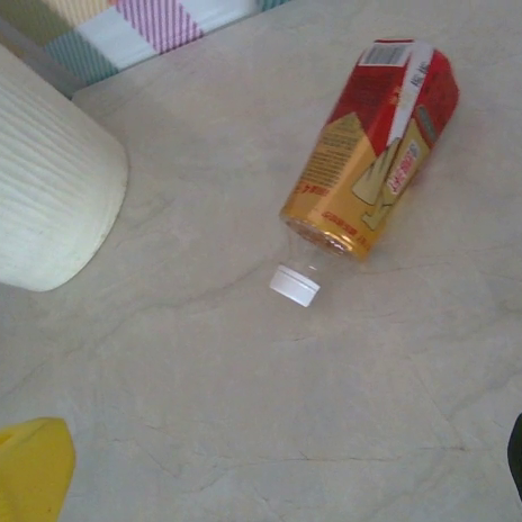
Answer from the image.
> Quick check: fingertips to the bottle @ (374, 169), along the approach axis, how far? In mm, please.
Close to 202 mm.
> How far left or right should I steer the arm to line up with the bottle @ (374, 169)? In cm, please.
Approximately 5.3 cm to the right.
